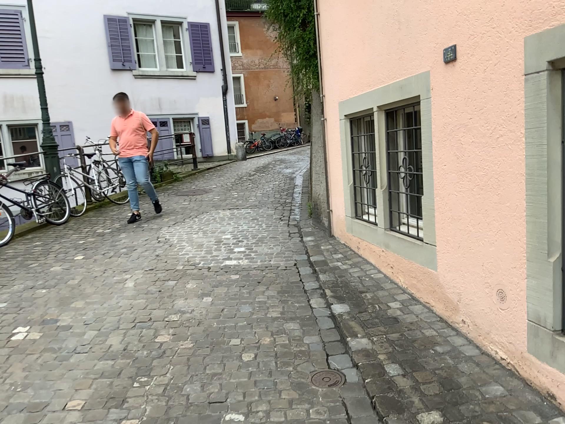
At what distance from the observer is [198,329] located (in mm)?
3057

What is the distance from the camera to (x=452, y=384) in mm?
2225

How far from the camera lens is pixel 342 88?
405 cm

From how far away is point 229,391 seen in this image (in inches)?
93.7

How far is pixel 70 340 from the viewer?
2.97 meters

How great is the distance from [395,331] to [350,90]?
6.61 feet

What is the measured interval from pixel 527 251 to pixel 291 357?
136 centimetres

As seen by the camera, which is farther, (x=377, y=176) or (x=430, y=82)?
(x=377, y=176)

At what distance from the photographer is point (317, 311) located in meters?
3.19

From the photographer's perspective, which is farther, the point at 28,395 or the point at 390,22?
the point at 390,22

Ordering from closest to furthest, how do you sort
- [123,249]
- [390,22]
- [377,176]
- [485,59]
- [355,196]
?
[485,59] < [390,22] < [377,176] < [355,196] < [123,249]

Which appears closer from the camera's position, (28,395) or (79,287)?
(28,395)

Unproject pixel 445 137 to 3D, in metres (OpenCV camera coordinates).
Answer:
(0.93, -0.41, 2.58)

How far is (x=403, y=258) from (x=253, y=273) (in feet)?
4.29

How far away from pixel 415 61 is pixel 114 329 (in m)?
2.55

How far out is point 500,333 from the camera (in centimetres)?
231

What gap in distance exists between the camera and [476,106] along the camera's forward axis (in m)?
2.30

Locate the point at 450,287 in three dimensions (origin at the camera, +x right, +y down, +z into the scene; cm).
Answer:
(100, 43, 271)

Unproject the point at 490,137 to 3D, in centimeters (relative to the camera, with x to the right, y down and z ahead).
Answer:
(101, -36, 223)

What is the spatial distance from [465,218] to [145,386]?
74.8 inches

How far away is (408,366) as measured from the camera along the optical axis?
2.41 metres

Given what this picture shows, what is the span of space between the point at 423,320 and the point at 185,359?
1446 mm

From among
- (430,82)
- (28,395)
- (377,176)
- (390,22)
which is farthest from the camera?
(377,176)
